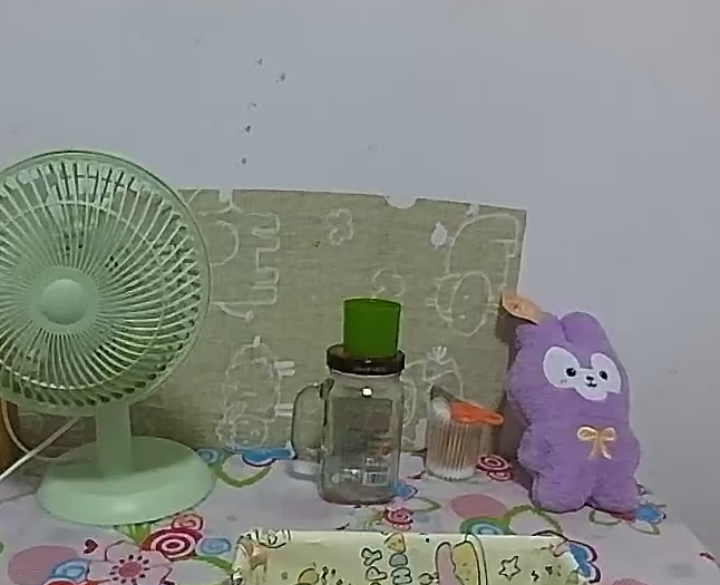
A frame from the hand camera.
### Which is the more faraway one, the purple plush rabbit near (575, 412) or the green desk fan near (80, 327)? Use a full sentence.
Between the purple plush rabbit near (575, 412) and the green desk fan near (80, 327), the object deeper in the scene is the purple plush rabbit.

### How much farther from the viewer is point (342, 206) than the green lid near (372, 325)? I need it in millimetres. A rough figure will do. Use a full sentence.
The extra depth of point (342, 206) over the green lid near (372, 325) is 113mm.

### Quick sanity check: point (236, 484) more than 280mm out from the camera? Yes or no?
Yes

